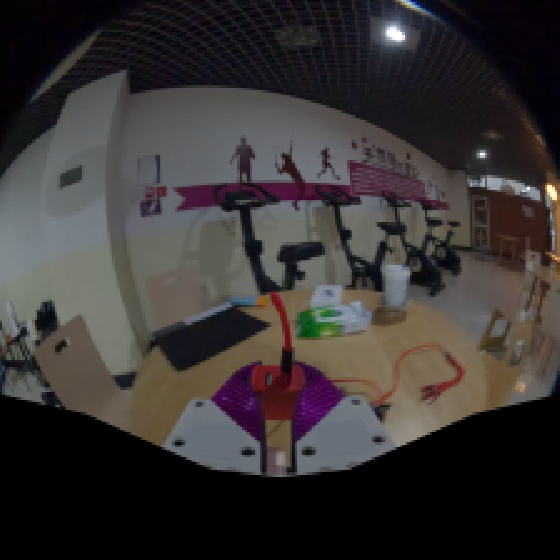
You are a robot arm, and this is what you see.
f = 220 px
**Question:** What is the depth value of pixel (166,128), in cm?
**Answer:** about 146 cm

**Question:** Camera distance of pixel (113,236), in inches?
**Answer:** about 48 in

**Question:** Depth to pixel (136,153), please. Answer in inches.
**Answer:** about 55 in

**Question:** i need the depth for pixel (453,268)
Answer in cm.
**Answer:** about 322 cm

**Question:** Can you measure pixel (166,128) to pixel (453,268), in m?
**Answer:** about 4.92 m

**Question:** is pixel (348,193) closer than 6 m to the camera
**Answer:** yes

